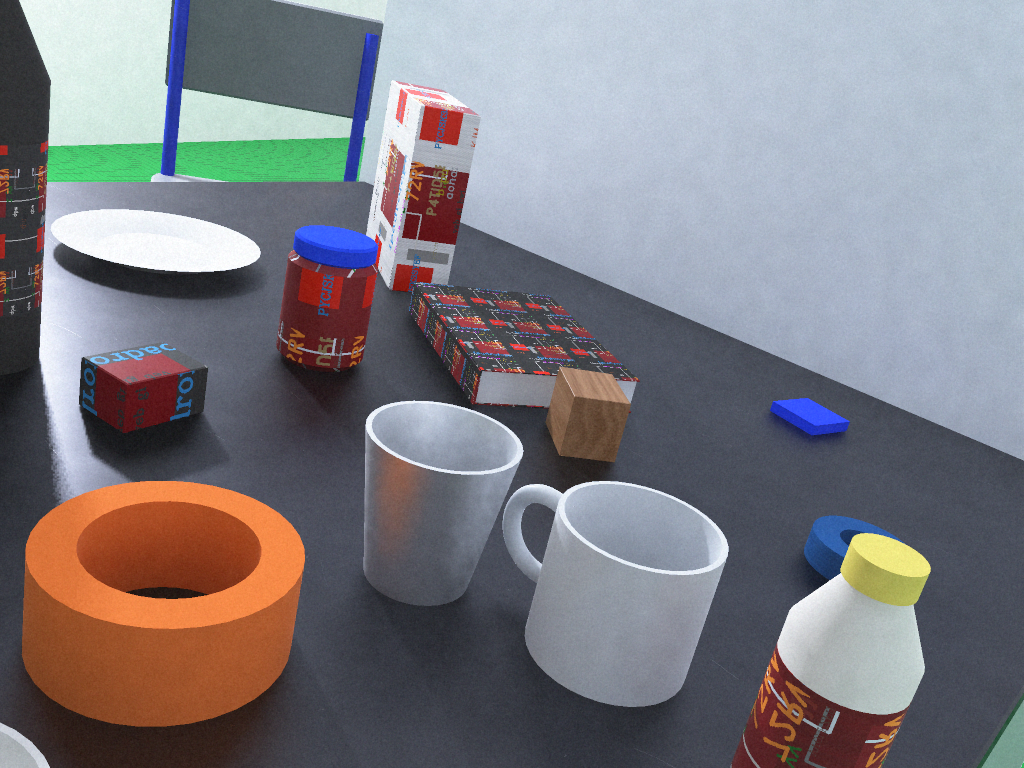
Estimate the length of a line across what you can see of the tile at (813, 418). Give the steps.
Physical size ≈ 5.4 cm
Edges: (781, 401), (836, 431)
Apparent size = √((836 - 781)² + (431 - 401)²) = 63 px
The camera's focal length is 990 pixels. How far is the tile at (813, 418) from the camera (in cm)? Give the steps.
Distance = focal length × physical size / apparent size = 990 × 5.4 / 63 = 84.9 cm
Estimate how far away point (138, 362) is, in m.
0.628
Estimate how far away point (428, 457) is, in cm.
54.8
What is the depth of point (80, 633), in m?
0.382
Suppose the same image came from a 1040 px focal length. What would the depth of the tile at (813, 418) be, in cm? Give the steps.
Distance = focal length × physical size / apparent size = 1040 × 5.4 / 63 = 89.1 cm
